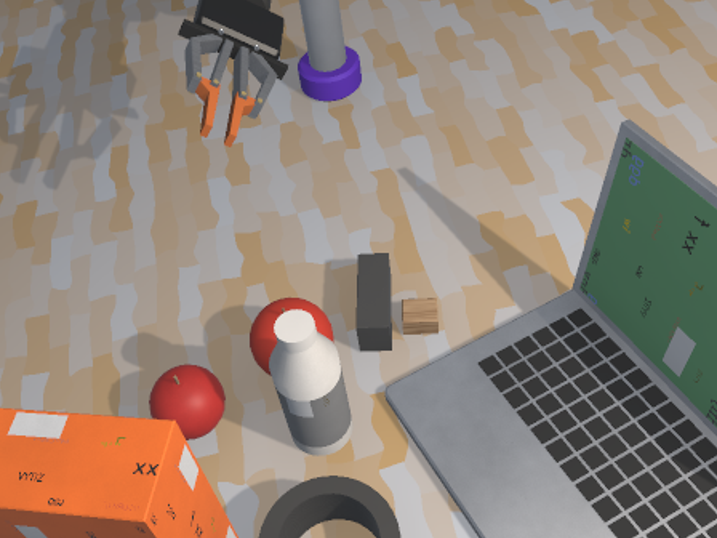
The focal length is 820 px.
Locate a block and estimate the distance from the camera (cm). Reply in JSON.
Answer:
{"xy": [373, 303], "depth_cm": 74.0}

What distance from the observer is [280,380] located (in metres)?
0.613

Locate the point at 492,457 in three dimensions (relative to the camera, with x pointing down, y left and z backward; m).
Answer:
(0.151, -0.107, -0.661)

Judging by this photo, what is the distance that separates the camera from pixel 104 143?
988 millimetres

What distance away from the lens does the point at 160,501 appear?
1.311 ft

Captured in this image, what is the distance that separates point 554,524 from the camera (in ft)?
2.036

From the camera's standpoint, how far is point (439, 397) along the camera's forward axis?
700 millimetres

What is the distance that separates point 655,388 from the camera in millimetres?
686

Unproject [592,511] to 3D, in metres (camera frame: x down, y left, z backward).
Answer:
(0.184, -0.177, -0.624)

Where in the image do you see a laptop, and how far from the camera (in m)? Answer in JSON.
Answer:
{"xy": [685, 439], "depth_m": 0.654}

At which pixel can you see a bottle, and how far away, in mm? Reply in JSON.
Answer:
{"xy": [309, 385], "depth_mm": 608}

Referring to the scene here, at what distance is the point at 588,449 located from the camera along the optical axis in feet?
2.153

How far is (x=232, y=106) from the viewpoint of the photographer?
2.214 feet

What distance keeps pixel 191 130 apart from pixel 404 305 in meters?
0.392
